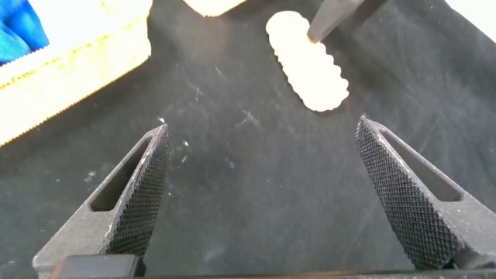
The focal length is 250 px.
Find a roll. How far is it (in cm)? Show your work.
Position in the image: (308, 63)
Edges: (274, 15), (335, 107)
Size in pixels = √((335 - 274)² + (107 - 15)²) = 110 px
True size ≈ 14.9 cm
Distance = focal length × true size / size in pixels = 250 × 14.9 / 110 = 33.9 cm
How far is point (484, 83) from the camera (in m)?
0.47
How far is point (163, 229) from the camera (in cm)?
21.2
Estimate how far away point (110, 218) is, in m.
0.07
